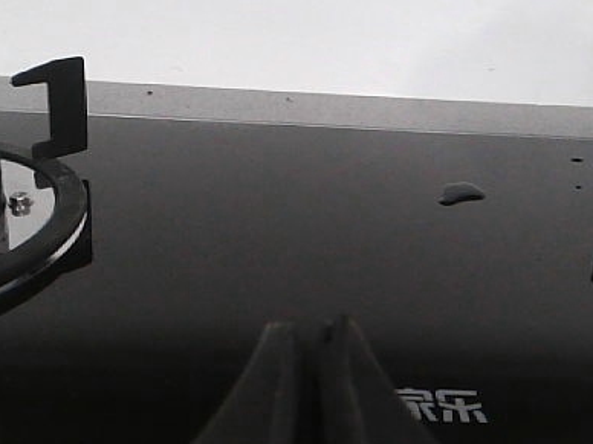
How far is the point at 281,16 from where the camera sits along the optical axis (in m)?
0.55

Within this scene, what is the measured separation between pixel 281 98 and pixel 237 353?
316 millimetres

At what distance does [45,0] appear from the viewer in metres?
0.54

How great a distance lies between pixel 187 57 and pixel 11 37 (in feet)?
0.42

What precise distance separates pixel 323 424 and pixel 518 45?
522mm

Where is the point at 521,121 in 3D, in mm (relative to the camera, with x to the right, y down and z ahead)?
(163, -73, 538)

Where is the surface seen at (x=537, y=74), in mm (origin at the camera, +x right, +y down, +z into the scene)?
(185, -114, 570)

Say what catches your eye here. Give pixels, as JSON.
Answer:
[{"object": "small puddle", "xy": [460, 193]}]

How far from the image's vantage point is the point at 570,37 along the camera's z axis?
0.56 meters

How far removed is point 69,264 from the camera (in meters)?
0.32

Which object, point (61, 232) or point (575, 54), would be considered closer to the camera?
point (61, 232)

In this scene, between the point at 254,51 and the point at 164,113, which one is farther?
the point at 254,51

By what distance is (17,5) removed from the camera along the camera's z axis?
54.1cm

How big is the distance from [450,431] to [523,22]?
39.6 cm

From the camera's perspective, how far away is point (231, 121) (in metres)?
0.50

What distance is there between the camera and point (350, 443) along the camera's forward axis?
0.08m

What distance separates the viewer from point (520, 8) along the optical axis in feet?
1.79

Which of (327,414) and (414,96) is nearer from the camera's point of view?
(327,414)
